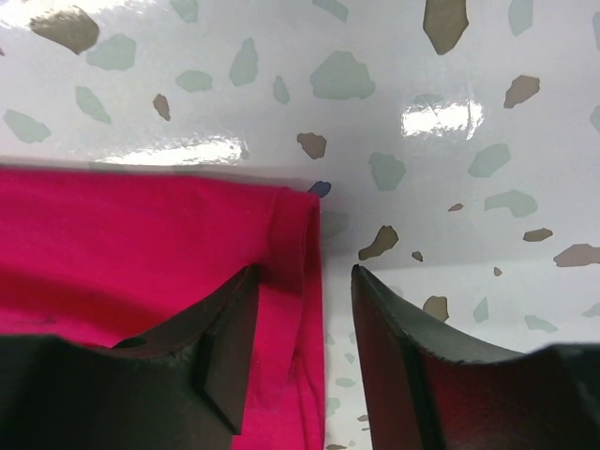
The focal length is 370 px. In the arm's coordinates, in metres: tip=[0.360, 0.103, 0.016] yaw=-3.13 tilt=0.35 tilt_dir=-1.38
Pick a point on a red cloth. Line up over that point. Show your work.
Red cloth: at (107, 253)
Going straight down, the gripper lands at: (304, 269)
Error right in the image ≈ -0.086 m
Error up in the image ≈ 0.002 m
Image right, in the arm's axes = (cos(yaw), sin(yaw)) = (cos(-3.13), sin(-3.13)) = (-1.000, -0.012)
Image up, in the arm's axes = (-sin(yaw), cos(yaw)) = (0.012, -1.000)
Move = error right × image right + error up × image up = -0.086 × (-1.000, -0.012) + 0.002 × (0.012, -1.000) = (0.086, -0.001) m
Goal = tip + move = (0.360, 0.103) + (0.086, -0.001) = (0.446, 0.102) m
Distance to move = √(0.086² + (-0.001)²) = 0.086 m
Lined up before the move (within 0.02 m)? 0.086 ≥ 0.02, so no
